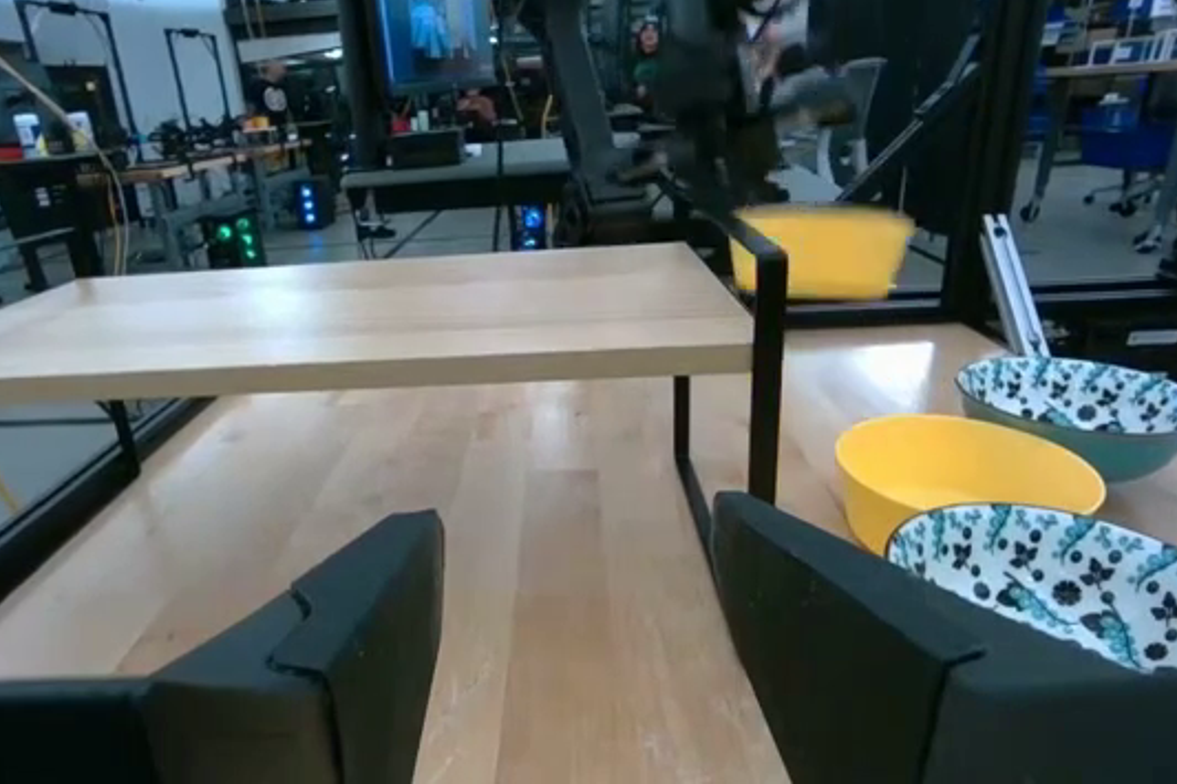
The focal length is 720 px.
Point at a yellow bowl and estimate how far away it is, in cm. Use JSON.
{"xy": [924, 462], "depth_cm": 42.6}
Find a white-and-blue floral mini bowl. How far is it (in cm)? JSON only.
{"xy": [1052, 566], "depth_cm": 31.5}
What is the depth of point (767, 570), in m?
0.087
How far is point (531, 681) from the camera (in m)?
0.325
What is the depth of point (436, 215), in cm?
123.4
